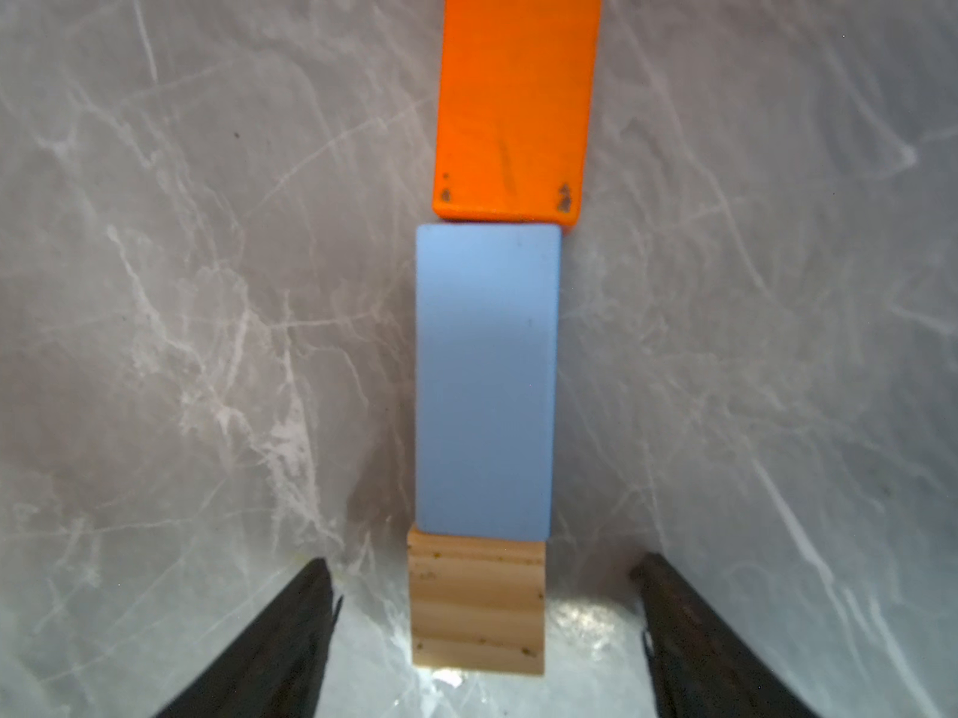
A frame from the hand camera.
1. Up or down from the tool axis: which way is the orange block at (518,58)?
up
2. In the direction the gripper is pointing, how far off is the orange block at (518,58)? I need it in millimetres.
26
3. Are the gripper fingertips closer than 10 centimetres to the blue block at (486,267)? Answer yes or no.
Yes
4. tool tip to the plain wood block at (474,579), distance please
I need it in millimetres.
11
